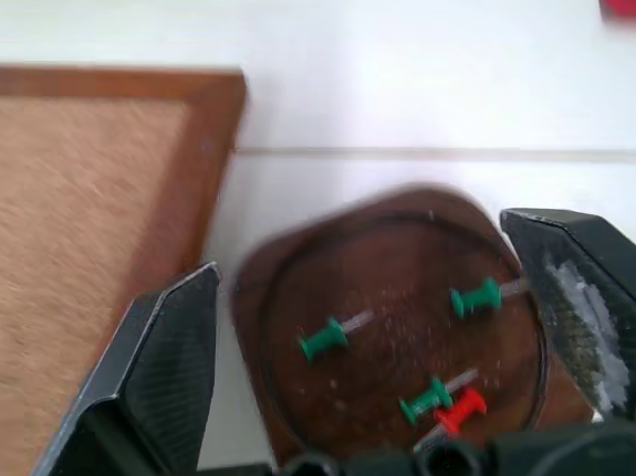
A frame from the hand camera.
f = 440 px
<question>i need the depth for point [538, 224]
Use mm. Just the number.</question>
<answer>86</answer>
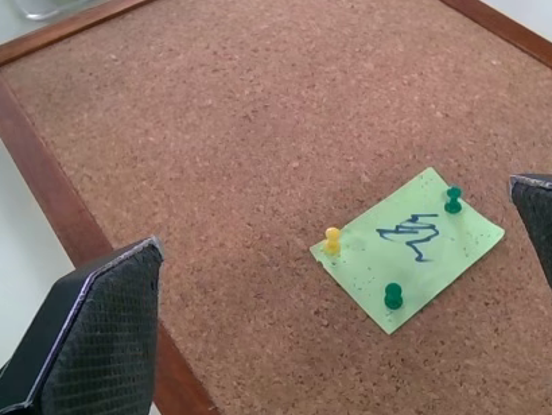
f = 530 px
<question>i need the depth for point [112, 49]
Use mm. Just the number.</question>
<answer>334</answer>
